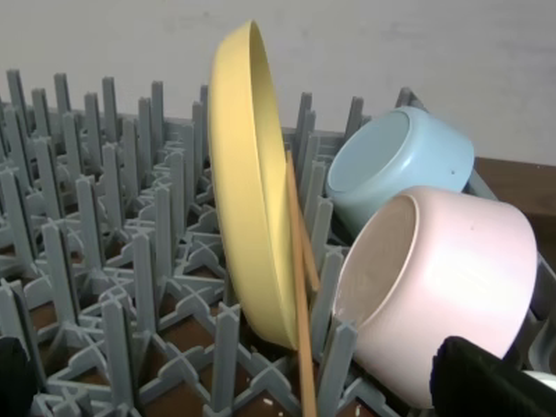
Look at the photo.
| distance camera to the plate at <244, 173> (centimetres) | 17.9 |
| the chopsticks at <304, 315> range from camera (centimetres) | 24.8 |
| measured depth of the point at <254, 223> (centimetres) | 18.3 |
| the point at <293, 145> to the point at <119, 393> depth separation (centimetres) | 28.6 |
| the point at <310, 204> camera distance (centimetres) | 34.9 |
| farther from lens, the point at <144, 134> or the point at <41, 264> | point at <144, 134> |
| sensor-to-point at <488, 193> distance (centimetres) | 31.5 |
